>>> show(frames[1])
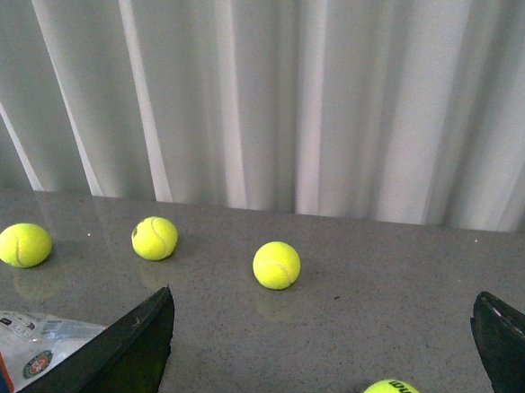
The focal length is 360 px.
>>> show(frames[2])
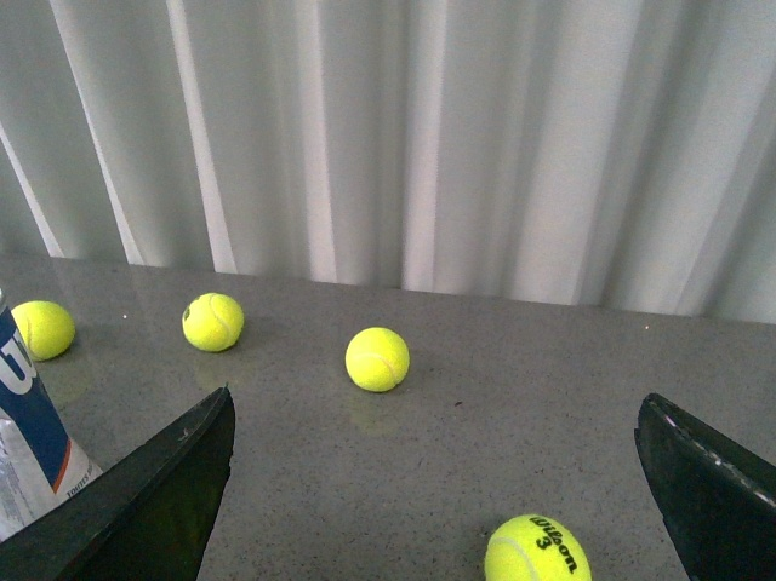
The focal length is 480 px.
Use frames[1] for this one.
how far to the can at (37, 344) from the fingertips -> Distance is 363 millimetres.
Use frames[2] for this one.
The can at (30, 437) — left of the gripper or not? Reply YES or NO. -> YES
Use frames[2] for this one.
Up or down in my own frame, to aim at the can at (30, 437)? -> Camera frame says down.
